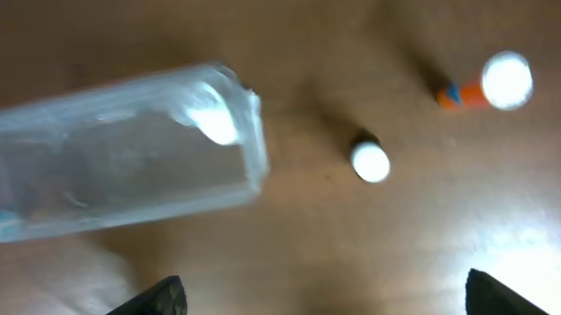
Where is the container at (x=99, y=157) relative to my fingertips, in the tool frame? left 29.0 cm, down 8.3 cm, forward 32.6 cm
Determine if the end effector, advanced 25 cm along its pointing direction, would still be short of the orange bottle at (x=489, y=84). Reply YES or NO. NO
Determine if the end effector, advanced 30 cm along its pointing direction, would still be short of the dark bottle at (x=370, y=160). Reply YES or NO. NO
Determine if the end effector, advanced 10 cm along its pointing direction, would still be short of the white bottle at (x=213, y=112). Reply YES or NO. YES
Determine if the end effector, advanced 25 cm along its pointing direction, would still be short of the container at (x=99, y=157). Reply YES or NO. YES
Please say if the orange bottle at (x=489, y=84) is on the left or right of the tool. right
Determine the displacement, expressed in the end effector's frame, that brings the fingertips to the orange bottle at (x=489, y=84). right 13.2 cm, up 3.5 cm, forward 17.5 cm
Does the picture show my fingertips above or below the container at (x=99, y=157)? below
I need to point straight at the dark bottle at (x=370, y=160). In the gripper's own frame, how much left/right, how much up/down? right 4.9 cm, down 3.3 cm
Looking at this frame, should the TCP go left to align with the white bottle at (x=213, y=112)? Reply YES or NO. YES
